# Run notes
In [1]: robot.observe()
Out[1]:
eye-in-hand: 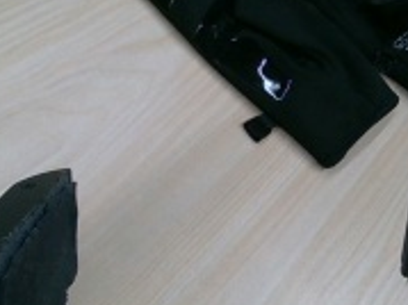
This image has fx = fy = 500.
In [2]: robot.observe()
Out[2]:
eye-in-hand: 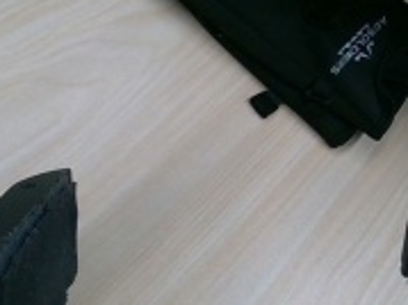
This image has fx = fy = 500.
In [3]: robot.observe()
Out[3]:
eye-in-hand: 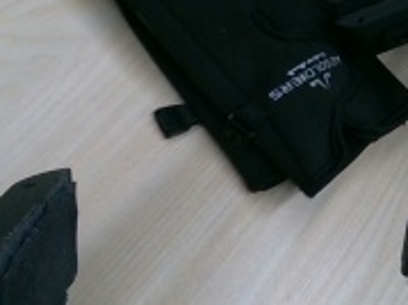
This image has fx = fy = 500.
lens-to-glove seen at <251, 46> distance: 22.6 centimeters.
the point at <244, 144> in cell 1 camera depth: 28.0 centimeters.
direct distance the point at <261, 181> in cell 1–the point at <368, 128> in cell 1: 7.8 centimeters.
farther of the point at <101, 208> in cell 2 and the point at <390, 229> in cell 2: The point at <390, 229> in cell 2.
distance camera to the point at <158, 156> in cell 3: 20.7 centimeters.
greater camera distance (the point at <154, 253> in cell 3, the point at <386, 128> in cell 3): The point at <386, 128> in cell 3.
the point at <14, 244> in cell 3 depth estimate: 7.2 centimeters.
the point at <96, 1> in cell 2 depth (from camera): 27.0 centimeters.
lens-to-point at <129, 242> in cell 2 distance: 21.6 centimeters.
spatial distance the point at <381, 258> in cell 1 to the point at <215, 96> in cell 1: 13.1 centimeters.
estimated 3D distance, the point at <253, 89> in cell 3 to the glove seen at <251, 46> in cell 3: 2.2 centimeters.
